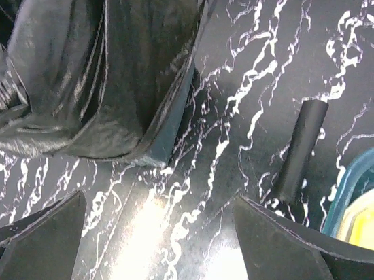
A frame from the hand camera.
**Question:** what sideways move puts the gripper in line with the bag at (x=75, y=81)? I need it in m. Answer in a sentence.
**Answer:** The left/right displacement of the bag at (x=75, y=81) relative to the tool tip is 0.055 m left.

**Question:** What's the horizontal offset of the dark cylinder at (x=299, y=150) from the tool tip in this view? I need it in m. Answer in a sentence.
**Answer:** The lateral offset of the dark cylinder at (x=299, y=150) from the gripper fingertips is 0.205 m right.

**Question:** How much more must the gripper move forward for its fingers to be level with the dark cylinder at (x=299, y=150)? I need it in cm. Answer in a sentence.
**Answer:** In the pointing direction, the distance still to close between the jaws and the dark cylinder at (x=299, y=150) is 18.2 cm.

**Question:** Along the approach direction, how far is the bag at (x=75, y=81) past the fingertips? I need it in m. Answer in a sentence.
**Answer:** Counting only the direction the gripper points, the bag at (x=75, y=81) is ahead of the jaw tips by 0.079 m.

